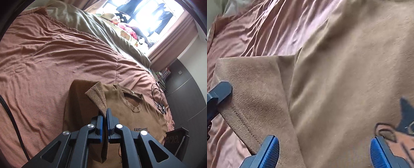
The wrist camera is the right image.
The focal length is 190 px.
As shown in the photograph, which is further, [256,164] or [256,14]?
[256,14]

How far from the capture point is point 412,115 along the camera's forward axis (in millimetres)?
121

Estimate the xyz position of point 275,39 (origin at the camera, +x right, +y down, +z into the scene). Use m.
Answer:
(-0.069, -0.088, 0.368)

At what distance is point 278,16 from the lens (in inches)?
14.22

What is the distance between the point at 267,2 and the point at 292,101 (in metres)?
0.415

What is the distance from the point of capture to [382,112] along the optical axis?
14.1 cm

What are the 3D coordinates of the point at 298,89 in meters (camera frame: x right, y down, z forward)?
(-0.014, 0.006, 0.223)

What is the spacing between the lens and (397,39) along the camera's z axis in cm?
15.2

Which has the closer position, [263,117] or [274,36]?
[263,117]

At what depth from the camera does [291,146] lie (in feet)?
0.592

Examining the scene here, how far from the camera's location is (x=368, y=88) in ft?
0.521

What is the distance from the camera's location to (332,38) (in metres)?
0.211

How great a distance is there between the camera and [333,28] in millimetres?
211

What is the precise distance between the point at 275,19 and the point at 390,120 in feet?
1.096

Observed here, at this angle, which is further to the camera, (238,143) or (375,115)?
(238,143)

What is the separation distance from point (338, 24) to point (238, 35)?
46.3 cm

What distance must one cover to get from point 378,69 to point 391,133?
0.058 metres

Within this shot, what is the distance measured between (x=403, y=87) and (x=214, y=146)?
0.481 meters

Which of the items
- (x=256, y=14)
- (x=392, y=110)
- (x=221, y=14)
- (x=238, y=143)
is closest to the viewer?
(x=392, y=110)

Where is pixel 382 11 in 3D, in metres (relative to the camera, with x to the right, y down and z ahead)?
(0.069, -0.073, 0.170)

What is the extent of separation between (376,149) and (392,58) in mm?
85

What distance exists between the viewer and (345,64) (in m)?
0.186

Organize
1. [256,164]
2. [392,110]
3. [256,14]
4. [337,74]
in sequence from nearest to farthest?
[256,164]
[392,110]
[337,74]
[256,14]
